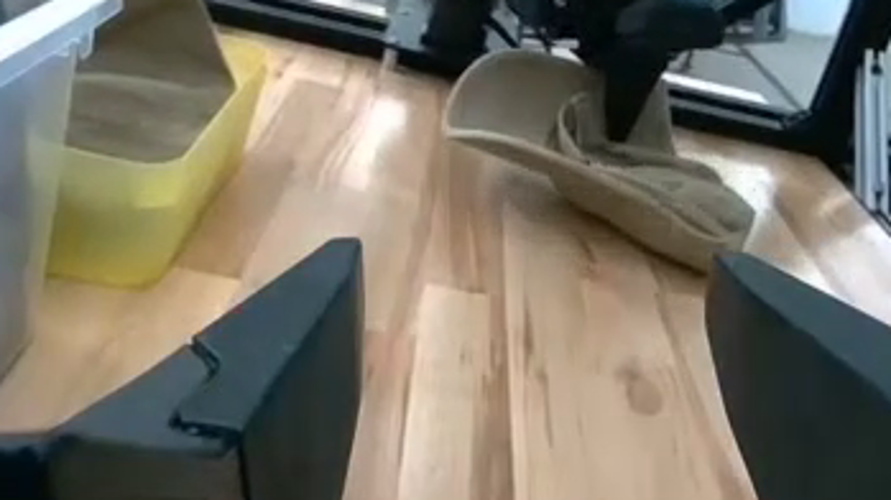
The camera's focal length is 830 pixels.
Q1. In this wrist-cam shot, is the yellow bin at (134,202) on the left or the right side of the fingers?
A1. left

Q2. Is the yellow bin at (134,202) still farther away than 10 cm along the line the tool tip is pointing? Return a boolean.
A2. true

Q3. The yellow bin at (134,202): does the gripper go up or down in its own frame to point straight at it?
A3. down

